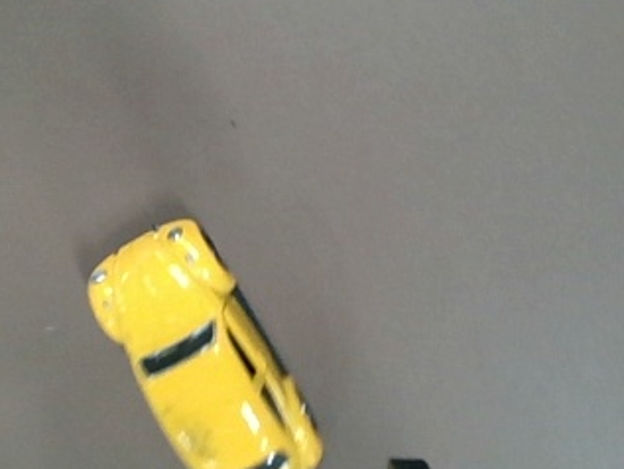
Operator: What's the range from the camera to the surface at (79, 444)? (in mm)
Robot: 283 millimeters
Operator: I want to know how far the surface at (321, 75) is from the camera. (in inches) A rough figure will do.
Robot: 10 inches
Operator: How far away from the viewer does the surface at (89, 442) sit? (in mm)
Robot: 282 millimeters
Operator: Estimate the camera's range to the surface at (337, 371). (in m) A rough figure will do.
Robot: 0.28 meters
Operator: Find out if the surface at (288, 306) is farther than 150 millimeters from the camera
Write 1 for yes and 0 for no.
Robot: 1
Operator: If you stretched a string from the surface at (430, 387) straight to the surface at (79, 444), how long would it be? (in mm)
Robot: 131 millimeters
